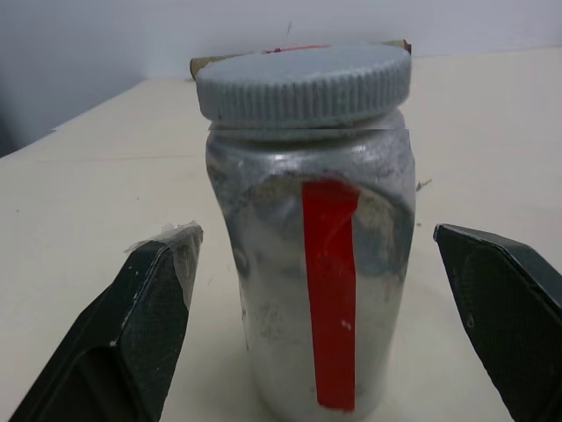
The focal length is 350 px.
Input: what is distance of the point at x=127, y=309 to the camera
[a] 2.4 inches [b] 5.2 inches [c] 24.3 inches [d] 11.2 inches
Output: a
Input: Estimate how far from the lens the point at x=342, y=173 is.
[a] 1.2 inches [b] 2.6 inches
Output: b
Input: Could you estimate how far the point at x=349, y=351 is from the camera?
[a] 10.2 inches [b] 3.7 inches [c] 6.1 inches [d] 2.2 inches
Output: b
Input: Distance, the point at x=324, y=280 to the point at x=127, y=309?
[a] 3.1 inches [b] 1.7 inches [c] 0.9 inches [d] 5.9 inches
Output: b
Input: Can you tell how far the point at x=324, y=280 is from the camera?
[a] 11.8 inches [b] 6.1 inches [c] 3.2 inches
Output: c
